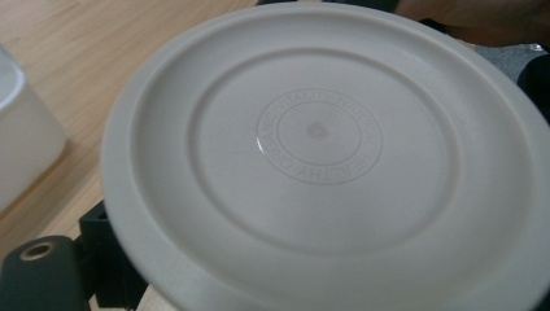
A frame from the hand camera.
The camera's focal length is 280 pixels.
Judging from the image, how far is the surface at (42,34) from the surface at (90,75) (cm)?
9.4 cm.

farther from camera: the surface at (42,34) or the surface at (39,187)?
The surface at (42,34).

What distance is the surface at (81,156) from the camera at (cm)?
17.8 cm.

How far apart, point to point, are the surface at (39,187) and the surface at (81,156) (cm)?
2.7 cm.

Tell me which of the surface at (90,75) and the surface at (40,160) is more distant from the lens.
The surface at (90,75).

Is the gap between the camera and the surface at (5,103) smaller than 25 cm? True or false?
True.

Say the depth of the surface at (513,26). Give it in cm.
17.6 cm.

